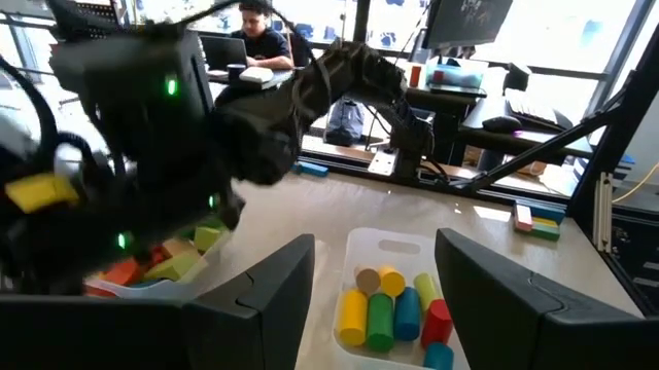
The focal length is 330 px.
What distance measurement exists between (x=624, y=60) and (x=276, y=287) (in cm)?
389.5

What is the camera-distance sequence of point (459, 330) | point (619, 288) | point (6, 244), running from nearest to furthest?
point (459, 330), point (6, 244), point (619, 288)

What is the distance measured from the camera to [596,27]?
2917 millimetres

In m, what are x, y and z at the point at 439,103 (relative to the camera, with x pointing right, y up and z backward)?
(0.311, 0.250, -0.972)

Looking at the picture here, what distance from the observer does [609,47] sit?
2960mm

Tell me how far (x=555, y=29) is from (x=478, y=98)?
2.853 m

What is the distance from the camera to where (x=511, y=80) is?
1.911 metres

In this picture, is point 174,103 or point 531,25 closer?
point 174,103

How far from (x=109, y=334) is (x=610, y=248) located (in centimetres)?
76.4

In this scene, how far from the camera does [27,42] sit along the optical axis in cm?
348.2

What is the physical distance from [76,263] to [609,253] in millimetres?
748

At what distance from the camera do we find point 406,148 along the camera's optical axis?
28.27 inches

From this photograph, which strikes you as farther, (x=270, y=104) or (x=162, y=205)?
(x=270, y=104)

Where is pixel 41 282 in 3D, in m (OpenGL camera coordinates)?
(-0.161, -0.052, -0.183)

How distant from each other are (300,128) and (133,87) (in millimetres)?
154

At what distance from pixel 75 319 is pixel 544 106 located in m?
1.386

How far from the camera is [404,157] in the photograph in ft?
2.436

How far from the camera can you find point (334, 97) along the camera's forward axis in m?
0.359

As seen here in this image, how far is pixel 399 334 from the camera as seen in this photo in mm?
376

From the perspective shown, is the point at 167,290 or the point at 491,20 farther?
the point at 491,20

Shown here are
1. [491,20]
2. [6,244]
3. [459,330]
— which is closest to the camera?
[459,330]

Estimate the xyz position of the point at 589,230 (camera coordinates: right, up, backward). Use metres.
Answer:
(0.494, -0.081, -0.635)

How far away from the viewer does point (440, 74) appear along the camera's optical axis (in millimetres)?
1019
